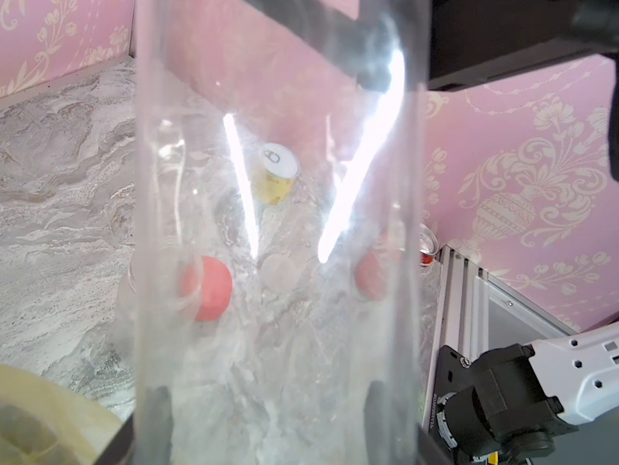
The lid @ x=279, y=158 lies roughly 6.3 cm from the fingertips.
